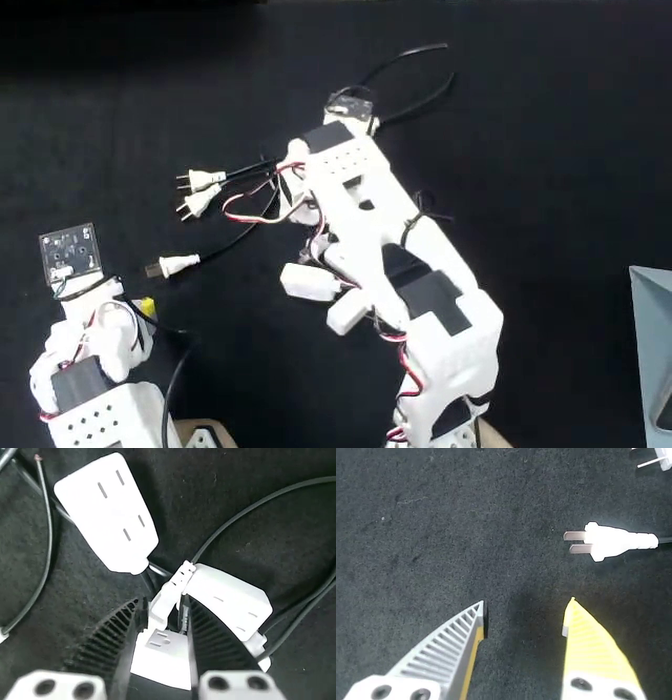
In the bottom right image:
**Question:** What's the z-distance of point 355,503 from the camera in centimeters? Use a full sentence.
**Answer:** The depth of point 355,503 is 16.4 centimetres.

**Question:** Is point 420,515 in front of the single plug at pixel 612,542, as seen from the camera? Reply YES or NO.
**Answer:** NO

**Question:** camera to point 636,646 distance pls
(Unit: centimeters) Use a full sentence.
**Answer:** Relative to the camera, point 636,646 sits at a depth of 14.2 centimetres.

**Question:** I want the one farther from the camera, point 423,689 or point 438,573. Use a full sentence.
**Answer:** Of point 423,689 and point 438,573, the camera is farther from point 438,573.

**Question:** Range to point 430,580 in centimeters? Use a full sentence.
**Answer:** Point 430,580 has a depth from the camera of 15.6 centimetres.

